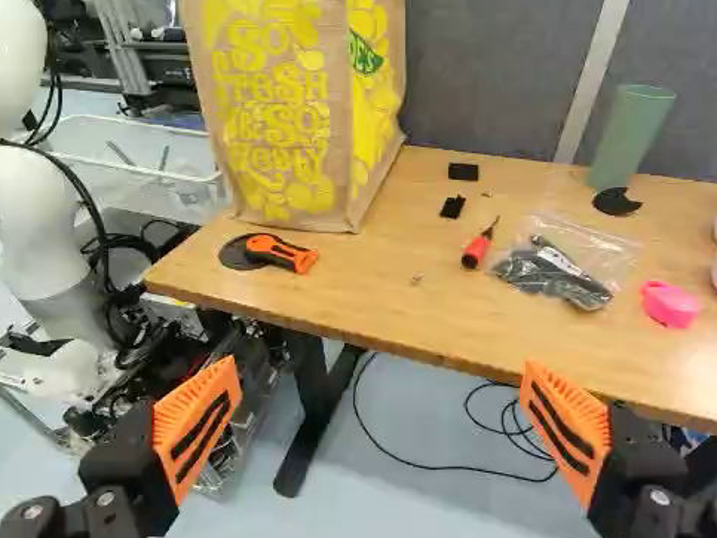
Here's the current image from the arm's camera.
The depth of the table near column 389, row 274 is 18.6 in.
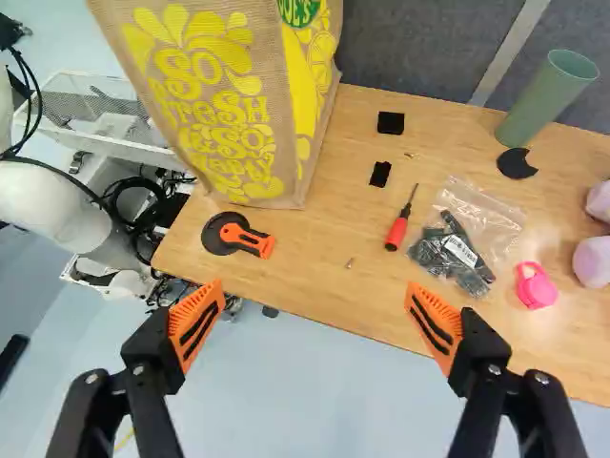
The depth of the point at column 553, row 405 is 3.5 in.
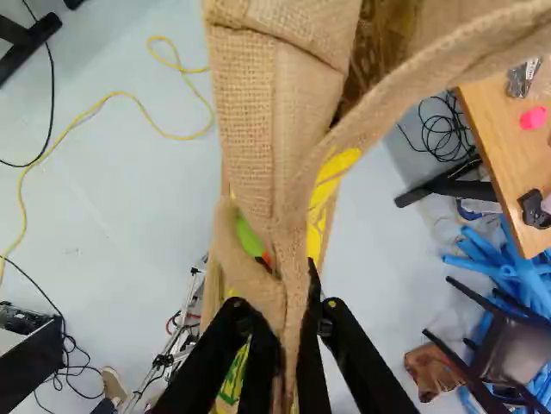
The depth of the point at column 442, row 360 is 52.7 in.
